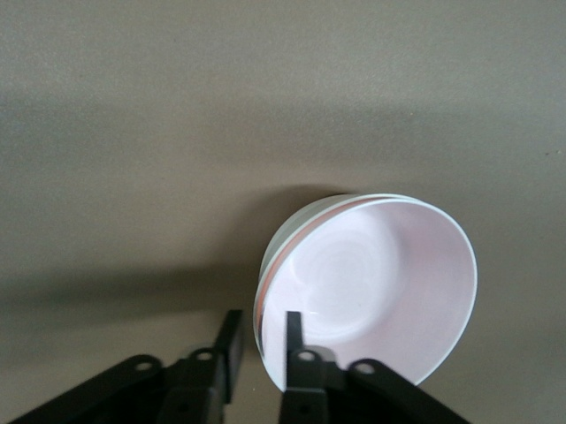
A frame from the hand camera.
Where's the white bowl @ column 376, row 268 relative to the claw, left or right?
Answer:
right
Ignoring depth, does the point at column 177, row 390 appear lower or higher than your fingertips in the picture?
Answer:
lower
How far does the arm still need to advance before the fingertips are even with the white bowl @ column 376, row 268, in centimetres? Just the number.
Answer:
3.8
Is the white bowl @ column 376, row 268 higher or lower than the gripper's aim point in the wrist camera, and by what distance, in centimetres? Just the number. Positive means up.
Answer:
+2.8
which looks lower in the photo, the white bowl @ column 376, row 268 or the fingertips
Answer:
the fingertips
